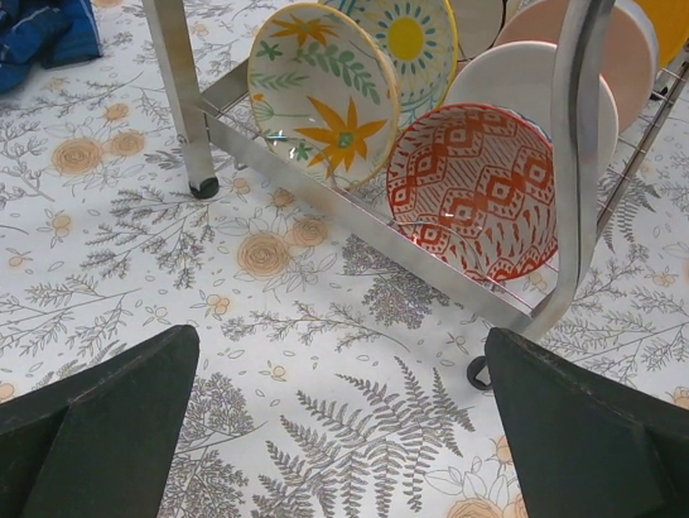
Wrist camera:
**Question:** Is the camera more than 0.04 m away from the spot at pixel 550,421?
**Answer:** yes

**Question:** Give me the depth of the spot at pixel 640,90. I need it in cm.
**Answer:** 33.7

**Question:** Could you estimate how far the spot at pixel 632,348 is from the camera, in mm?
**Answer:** 365

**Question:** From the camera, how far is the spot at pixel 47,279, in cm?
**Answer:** 35.3

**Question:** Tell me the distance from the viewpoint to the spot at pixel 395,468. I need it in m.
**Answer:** 0.308

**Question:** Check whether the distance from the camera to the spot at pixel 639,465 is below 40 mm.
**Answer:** no

